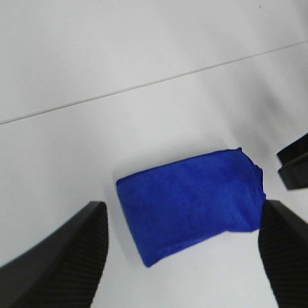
the towel at 188,201 longest dimension: 7 in
the towel at 188,201 width (real): 4 in
